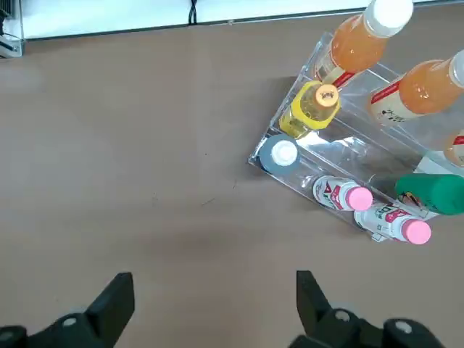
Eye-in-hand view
How far off are the gripper fingertips from the green bottle?
a: 43.1 cm
b: 68.3 cm
c: 17.1 cm
d: 27.1 cm
-> a
